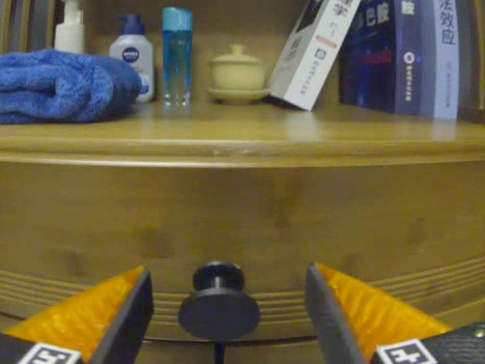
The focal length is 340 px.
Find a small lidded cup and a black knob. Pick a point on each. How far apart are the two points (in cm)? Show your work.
Small lidded cup: pixel (237, 68), depth ≈ 39.4 cm
Black knob: pixel (218, 302), depth ≈ 12.5 cm
Difference across the image ≈ 17.7 cm
Depth difference = 39.4 - 12.5 = 26.9 cm
Distance = √(difference across the image² + depth difference²) = √(17.7² + 26.9²) = 32.2 cm
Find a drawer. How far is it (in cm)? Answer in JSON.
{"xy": [215, 223], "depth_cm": 16.2}
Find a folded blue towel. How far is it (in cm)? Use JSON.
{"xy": [28, 88], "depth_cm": 21.1}
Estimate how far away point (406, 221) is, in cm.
17.0
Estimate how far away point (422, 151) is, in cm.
17.4
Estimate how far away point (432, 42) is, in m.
0.304
